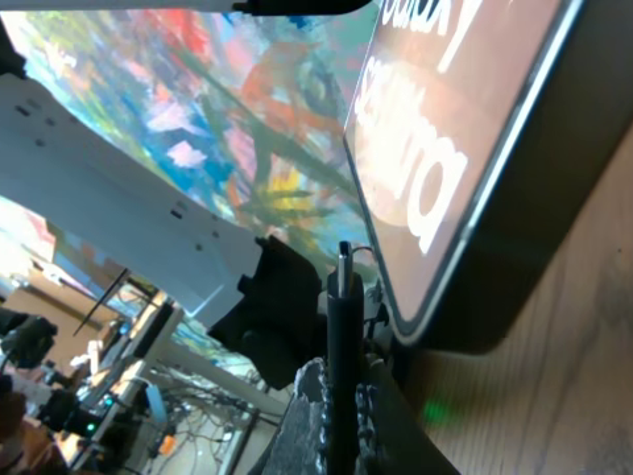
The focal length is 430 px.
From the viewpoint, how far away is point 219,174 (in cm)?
130.4

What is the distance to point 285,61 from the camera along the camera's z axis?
2.878 ft

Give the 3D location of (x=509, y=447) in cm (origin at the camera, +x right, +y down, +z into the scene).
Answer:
(12.0, 13.0, 25.9)

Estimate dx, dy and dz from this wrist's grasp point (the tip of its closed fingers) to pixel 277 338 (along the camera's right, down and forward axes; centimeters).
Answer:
(-3.2, 4.0, 22.2)

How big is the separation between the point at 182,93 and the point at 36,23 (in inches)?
16.35

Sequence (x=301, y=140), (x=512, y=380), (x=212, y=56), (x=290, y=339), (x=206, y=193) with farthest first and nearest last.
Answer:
(x=206, y=193) → (x=301, y=140) → (x=212, y=56) → (x=290, y=339) → (x=512, y=380)

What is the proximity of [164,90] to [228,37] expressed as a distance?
0.299 meters

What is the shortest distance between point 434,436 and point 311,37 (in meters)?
0.731

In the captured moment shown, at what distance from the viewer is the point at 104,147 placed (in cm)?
29.2

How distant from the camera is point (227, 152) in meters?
1.201

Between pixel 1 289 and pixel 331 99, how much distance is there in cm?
381.4

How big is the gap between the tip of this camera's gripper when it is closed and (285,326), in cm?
22.6

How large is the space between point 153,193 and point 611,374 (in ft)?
0.995

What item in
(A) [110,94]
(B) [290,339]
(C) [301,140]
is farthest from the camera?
(A) [110,94]

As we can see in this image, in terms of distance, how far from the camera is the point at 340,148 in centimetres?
101.0

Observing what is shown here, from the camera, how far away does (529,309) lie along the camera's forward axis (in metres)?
0.306

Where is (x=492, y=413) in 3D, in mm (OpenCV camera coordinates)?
(119, 118, 283)

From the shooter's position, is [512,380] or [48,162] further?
[512,380]

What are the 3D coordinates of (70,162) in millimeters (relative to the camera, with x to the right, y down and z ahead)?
(-151, -46, 267)

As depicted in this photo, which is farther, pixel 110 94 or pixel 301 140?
pixel 110 94

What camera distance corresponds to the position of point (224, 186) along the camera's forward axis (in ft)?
4.417

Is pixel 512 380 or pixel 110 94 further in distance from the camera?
pixel 110 94

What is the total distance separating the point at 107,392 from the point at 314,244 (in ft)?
2.568

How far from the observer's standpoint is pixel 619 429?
0.215 m

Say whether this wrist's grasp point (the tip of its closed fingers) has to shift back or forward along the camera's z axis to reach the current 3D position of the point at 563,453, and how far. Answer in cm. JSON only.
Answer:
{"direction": "forward", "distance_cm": 13.6}

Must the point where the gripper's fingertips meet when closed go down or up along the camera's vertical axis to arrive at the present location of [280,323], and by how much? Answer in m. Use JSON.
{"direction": "down", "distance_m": 0.029}

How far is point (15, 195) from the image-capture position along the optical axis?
0.263 metres
